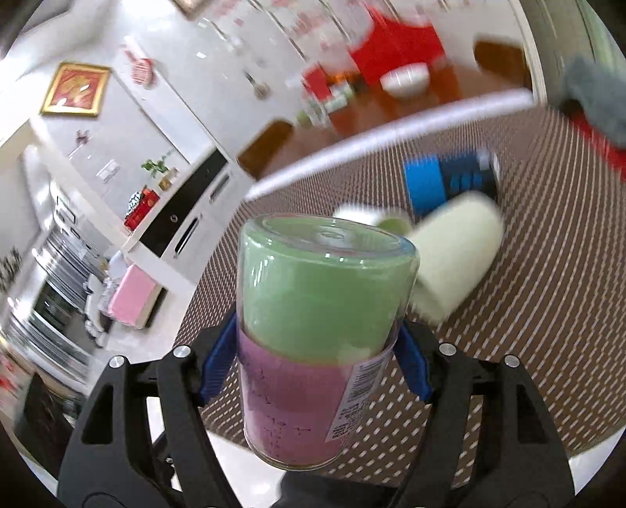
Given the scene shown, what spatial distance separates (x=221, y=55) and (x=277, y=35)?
1.202ft

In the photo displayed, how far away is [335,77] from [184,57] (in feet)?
3.27

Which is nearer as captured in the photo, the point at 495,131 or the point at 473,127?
the point at 495,131

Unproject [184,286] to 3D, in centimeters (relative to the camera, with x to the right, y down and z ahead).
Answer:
(-75.8, 26.6, 123.8)

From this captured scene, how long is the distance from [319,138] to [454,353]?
2.508 ft

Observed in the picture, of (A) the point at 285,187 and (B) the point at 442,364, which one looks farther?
(A) the point at 285,187

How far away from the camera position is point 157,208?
1.09 metres

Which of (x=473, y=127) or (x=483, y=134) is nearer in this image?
(x=483, y=134)

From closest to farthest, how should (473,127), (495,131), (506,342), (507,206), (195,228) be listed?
(506,342), (507,206), (495,131), (473,127), (195,228)

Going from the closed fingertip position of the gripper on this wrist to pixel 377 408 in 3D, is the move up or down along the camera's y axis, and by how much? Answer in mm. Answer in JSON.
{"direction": "down", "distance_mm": 120}

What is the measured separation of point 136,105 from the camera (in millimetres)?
1257

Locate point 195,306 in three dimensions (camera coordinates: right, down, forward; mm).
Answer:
(-261, 144, 472)

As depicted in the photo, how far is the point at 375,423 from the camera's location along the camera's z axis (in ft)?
0.56

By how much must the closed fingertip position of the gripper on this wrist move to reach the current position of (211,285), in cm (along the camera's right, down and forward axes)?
(-22.6, 6.1, 35.8)

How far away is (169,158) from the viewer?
152.4 centimetres

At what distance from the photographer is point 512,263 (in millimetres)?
190

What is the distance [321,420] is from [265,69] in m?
1.48

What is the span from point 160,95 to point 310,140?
137.3cm

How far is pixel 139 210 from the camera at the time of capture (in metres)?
1.07

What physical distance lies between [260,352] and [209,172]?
5.280 feet

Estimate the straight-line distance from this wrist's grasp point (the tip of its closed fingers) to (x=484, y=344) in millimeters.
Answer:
166

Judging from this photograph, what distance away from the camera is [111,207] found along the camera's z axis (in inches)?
42.79

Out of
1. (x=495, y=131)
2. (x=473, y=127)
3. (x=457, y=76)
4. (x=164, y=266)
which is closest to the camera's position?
(x=495, y=131)

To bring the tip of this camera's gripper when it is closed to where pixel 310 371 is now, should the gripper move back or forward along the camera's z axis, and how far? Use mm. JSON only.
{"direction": "back", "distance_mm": 64}

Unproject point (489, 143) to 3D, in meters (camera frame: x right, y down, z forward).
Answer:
(0.300, -0.167, 0.308)

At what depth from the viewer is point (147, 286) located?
226.6 centimetres

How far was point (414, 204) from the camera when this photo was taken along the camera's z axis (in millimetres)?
276
